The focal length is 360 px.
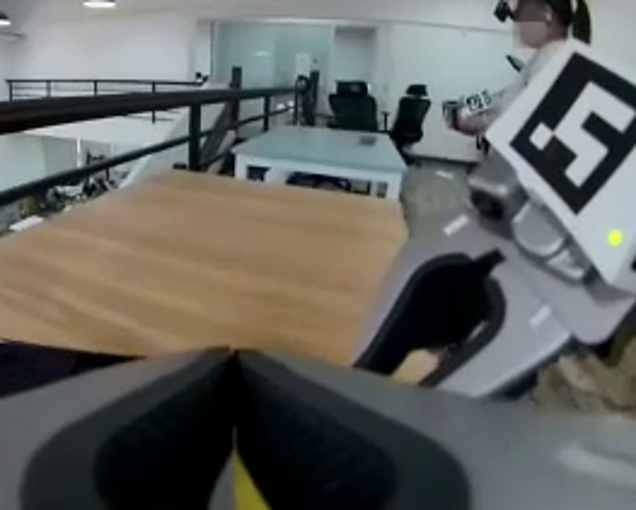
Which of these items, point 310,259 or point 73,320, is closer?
point 73,320

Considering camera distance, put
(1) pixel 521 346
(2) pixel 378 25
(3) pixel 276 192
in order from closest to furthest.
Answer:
1. (1) pixel 521 346
2. (3) pixel 276 192
3. (2) pixel 378 25

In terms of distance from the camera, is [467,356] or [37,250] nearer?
[467,356]

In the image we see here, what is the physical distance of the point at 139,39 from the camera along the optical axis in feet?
16.290

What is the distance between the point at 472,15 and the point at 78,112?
5973mm

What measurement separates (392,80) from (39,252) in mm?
5773

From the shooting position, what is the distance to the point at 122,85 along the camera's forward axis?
17.397ft

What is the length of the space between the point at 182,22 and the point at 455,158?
5016mm

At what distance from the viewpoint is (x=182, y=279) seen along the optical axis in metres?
0.605

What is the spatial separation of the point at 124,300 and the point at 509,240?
20.57 inches

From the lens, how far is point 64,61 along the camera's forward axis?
504.1 cm

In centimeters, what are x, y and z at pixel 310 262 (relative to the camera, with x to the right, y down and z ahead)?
(-1.3, 1.5, 73.2)

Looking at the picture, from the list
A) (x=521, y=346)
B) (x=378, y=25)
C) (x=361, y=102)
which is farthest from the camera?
(x=378, y=25)

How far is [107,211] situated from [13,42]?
25.847ft

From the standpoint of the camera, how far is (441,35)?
5002mm

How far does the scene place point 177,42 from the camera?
5023mm

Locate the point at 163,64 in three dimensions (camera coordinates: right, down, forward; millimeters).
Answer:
(-2536, -3206, 5193)

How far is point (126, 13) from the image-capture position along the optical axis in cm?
473.6

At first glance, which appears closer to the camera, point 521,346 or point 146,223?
point 521,346

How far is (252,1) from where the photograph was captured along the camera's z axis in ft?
15.609

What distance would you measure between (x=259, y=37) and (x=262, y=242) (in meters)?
5.618

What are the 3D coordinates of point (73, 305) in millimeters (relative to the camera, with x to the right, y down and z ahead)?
(-356, 93, 476)

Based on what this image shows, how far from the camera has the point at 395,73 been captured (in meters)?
5.322
